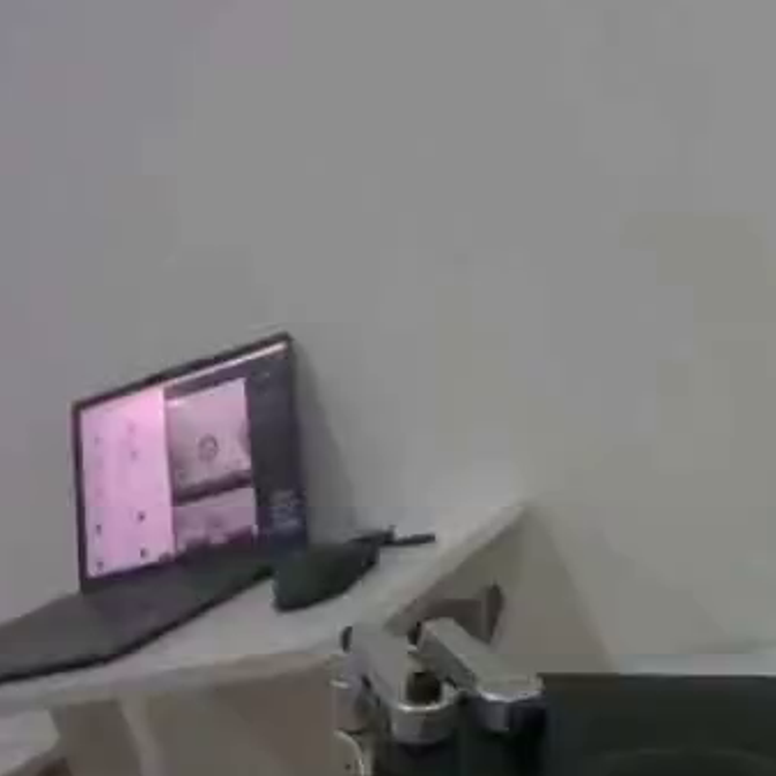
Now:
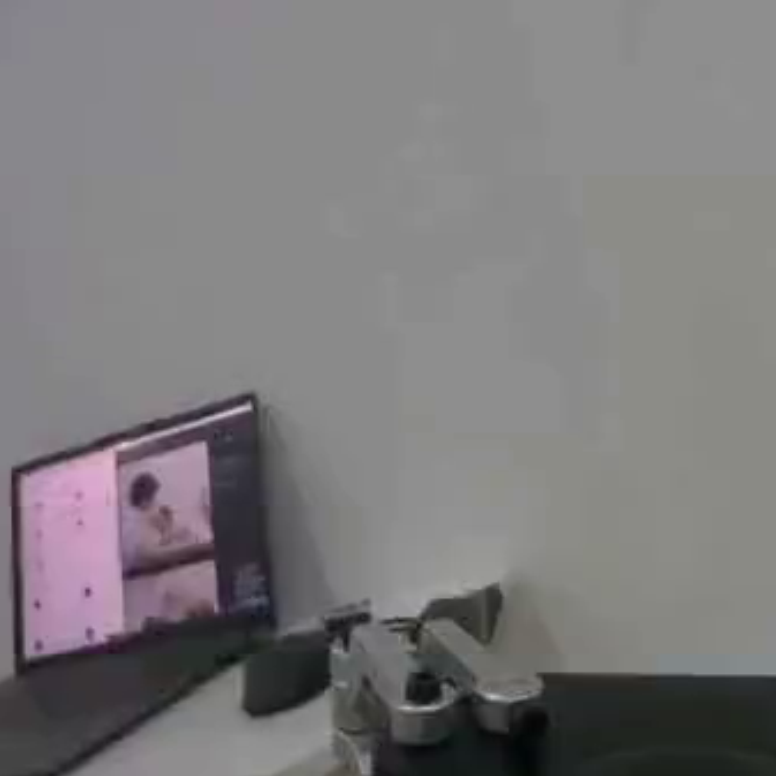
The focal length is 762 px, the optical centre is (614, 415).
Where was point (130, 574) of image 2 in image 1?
[178, 500]
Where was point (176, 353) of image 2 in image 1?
[216, 296]
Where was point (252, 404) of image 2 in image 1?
[286, 342]
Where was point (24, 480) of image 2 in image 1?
[83, 415]
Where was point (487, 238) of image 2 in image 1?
[501, 182]
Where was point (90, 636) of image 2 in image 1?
[144, 555]
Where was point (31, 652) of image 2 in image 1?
[93, 570]
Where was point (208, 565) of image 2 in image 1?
[248, 491]
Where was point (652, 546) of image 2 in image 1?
[657, 475]
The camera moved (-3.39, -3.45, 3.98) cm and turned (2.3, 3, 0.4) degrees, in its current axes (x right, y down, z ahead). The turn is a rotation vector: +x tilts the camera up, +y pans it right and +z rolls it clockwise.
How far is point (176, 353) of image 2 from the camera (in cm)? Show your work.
Same point in image 1: (216, 296)
Lens distortion: small
With the camera's turn undone = (216, 296) rotated by (-2.3, -3, -0.4) degrees = (165, 327)
Shift in y = 327 - 353 = -26 px
Pixels from centre = 327 - 415 = -88 px
Depth = (focal length * move down - pixels from centre * move ahead) / shift = (762 * (-3.45) - (-88) * 3.98) / (-26) = (-2628.9 - (-350.24)) / (-26) = -2278.66 / (-26) = 87.6 cm
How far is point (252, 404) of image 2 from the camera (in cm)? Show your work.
Same point in image 1: (286, 342)
Lens distortion: small
With the camera's turn undone = (286, 342) rotated by (-2.3, -3, -0.4) degrees = (238, 374)
Shift in y = 374 - 404 = -30 px
Pixels from centre = 374 - 415 = -41 px
Depth = (focal length * move down - pixels from centre * move ahead) / shift = (762 * (-3.45) - (-41) * 3.98) / (-30) = (-2628.9 - (-163.18)) / (-30) = -2465.72 / (-30) = 82.2 cm
